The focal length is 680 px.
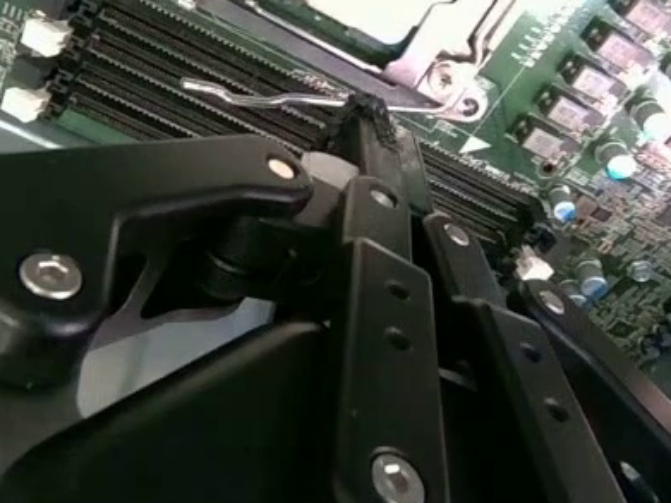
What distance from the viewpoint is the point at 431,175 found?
7.93 inches

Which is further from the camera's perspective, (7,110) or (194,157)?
(7,110)

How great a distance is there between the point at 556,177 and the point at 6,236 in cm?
16.6

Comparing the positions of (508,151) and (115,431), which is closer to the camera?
(115,431)

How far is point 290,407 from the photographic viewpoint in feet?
0.26

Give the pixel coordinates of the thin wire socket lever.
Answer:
[268, 100]

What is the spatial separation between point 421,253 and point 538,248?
8.9 centimetres

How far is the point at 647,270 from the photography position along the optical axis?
221mm

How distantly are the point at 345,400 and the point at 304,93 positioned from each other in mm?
128

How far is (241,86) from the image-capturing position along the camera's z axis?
0.18 meters

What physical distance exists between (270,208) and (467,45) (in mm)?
91

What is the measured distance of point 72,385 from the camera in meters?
0.08

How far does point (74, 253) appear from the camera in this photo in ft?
0.25

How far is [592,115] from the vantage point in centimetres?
18.9

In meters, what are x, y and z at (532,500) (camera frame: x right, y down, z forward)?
(0.021, 0.027, 0.077)

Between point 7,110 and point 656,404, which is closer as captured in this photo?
point 656,404

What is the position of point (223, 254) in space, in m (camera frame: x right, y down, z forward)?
(-0.018, 0.000, 0.110)

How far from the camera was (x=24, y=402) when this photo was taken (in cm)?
7.2
